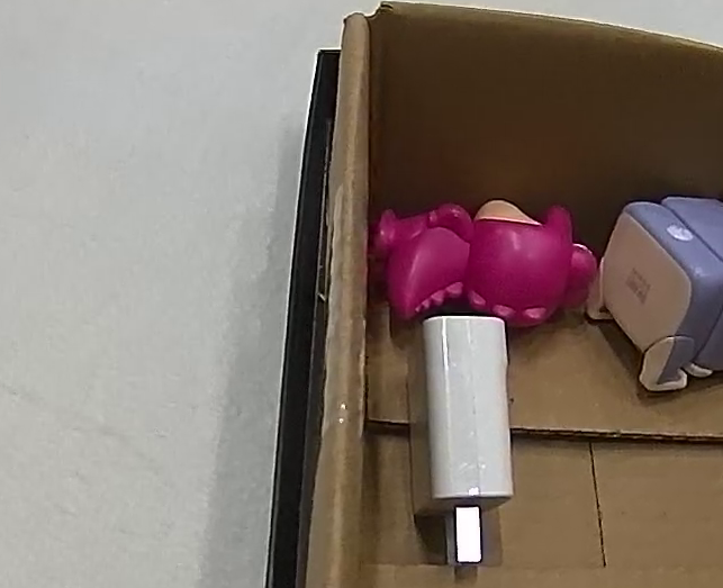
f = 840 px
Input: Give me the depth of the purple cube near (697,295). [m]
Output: approximately 0.227 meters
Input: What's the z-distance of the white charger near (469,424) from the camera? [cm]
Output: approximately 20.4 centimeters
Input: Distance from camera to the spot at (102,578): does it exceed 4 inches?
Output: yes
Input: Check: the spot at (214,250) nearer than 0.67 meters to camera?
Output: yes
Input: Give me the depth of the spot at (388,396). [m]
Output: approximately 0.248 meters
